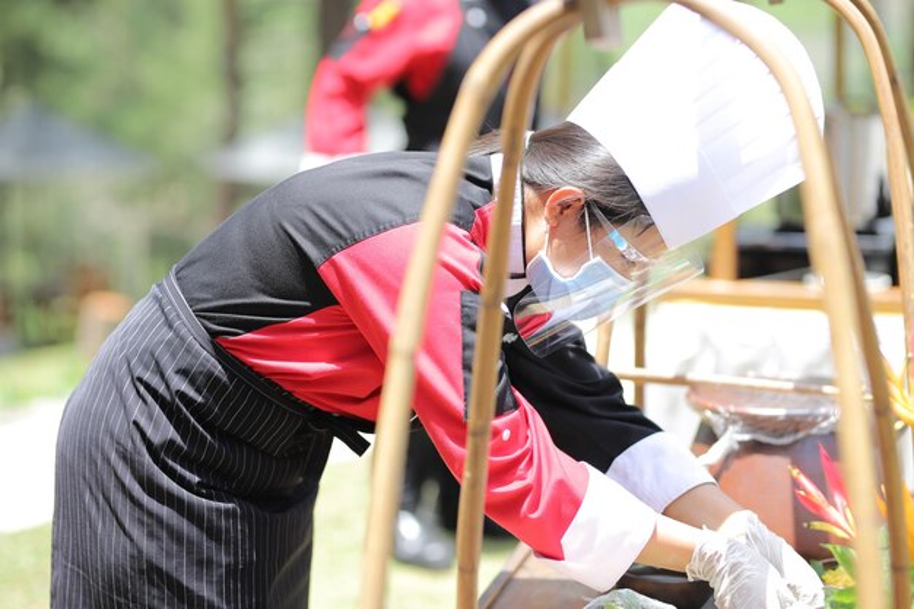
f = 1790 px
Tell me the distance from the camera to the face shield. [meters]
approx. 2.19 m
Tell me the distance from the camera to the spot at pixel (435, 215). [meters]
approx. 1.71 m
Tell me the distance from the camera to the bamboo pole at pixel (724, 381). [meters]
approx. 2.69 m
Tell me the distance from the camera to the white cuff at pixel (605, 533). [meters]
approx. 2.10 m
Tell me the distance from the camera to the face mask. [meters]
approx. 2.18 m
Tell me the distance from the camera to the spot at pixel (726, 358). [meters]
approx. 3.23 m
